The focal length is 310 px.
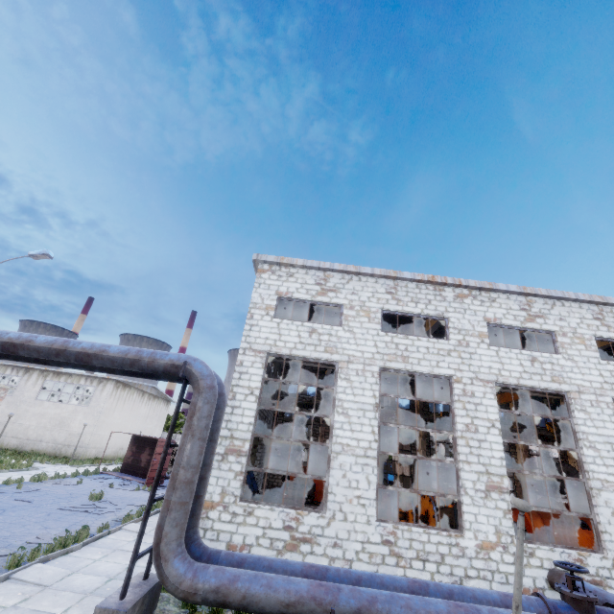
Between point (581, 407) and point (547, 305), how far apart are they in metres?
4.29

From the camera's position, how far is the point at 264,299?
1323 centimetres

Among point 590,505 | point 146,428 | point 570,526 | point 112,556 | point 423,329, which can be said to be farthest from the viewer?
point 146,428

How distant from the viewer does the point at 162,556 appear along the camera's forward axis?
5871mm

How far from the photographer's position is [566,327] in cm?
1309

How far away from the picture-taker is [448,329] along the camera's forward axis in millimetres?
12992

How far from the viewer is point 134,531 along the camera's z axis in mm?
11617

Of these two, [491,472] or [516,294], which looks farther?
[516,294]

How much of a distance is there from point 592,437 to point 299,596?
11.9 metres

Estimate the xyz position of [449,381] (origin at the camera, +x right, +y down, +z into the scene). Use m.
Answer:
(5.63, 2.94, 12.12)

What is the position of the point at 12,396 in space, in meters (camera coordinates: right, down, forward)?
(-29.99, 9.15, 31.31)

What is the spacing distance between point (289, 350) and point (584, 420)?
1141 cm

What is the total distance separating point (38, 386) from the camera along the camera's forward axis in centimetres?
3181

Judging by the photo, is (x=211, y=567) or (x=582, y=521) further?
(x=582, y=521)

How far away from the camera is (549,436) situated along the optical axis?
90.4 ft

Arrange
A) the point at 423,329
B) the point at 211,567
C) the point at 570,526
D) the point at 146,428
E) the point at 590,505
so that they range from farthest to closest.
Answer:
1. the point at 146,428
2. the point at 423,329
3. the point at 570,526
4. the point at 590,505
5. the point at 211,567

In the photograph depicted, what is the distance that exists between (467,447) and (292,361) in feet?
23.6

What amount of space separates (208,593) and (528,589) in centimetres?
985

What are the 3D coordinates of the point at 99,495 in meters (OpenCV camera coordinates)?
(-10.28, 9.33, 15.20)

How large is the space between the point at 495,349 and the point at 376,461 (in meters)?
6.70

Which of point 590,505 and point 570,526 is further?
point 570,526

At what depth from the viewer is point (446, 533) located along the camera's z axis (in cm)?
986

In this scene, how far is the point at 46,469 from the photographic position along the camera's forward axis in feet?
73.4
